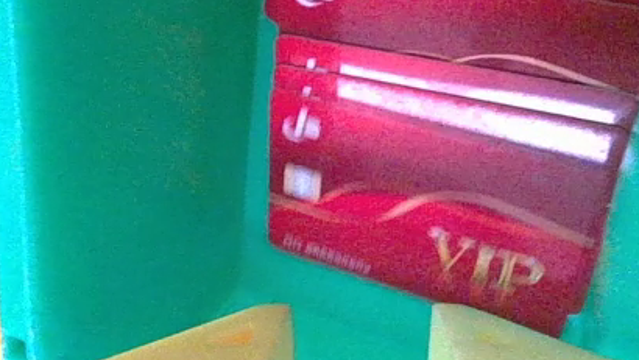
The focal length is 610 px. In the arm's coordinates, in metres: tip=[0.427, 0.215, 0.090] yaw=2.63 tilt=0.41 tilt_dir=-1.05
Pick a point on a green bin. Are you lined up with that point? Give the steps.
Green bin: at (92, 53)
Where the gripper would land: (448, 196)
Gap right in the image ≈ -0.056 m
Gap up in the image ≈ 0.039 m
Image right, in the arm's axes = (cos(yaw), sin(yaw)) = (cos(2.63), sin(2.63)) = (-0.872, 0.490)
Image up, in the arm's axes = (-sin(yaw), cos(yaw)) = (-0.490, -0.872)
Move = gap right × image right + gap up × image up = -0.056 × (-0.872, 0.490) + 0.039 × (-0.490, -0.872) = (0.030, -0.061) m
Goal = tip + move = (0.427, 0.215) + (0.030, -0.061) = (0.457, 0.154) m
Distance to move = √(0.030² + (-0.061)²) = 0.068 m
Lined up (within 0.02 m)? 0.068 ≥ 0.02, so no
